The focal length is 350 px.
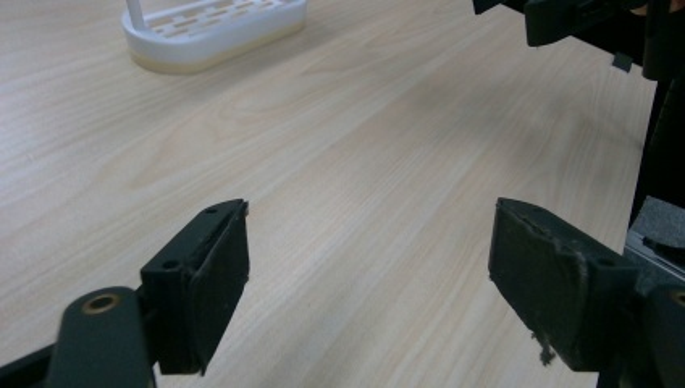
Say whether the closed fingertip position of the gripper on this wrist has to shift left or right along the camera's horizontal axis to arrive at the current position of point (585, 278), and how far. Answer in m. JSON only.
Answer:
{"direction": "right", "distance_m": 0.035}

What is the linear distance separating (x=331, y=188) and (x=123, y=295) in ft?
0.511

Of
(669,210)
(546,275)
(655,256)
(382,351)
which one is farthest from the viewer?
(669,210)

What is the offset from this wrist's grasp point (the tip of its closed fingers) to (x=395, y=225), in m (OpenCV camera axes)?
(0.021, 0.012, 0.090)

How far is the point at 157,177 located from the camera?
7.62 inches

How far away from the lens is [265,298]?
0.529 ft

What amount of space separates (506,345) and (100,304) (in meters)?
0.172

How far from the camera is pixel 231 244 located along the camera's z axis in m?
0.082

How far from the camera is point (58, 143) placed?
0.640 feet

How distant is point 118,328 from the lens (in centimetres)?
5.4

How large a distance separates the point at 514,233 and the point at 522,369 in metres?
0.113

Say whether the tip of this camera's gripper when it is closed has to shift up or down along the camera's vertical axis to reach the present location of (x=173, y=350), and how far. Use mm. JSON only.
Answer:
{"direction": "down", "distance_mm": 22}

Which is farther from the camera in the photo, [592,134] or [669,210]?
[669,210]

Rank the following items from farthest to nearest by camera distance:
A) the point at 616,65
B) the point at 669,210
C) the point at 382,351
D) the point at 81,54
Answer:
the point at 669,210 > the point at 616,65 > the point at 81,54 > the point at 382,351

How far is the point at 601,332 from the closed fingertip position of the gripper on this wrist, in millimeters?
64

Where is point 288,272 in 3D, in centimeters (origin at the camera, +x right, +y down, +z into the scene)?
(-2.6, 3.9, 17.2)

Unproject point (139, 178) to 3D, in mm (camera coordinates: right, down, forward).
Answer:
(-110, -8, 190)

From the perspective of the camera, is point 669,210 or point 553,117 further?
point 669,210

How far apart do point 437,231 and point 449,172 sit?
5.6 cm

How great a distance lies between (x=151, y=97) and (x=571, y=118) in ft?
1.157

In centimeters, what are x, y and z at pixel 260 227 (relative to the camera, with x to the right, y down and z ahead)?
(-4.2, 1.8, 18.6)

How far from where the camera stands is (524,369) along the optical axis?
163 mm

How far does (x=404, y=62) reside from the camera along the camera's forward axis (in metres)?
0.331

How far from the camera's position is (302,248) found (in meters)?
0.182

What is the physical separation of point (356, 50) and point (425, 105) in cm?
9.1

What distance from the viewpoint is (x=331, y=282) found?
173 mm

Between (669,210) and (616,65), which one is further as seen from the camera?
(669,210)
